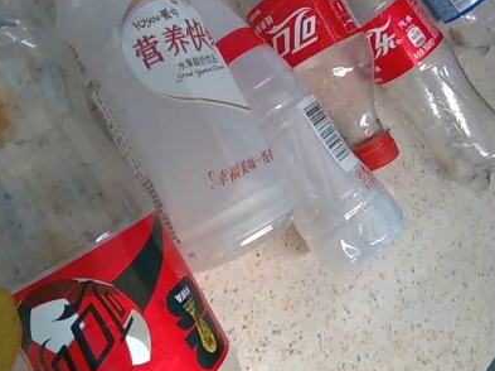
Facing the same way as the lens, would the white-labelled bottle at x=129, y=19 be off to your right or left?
left
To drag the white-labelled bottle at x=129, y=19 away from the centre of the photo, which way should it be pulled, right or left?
left
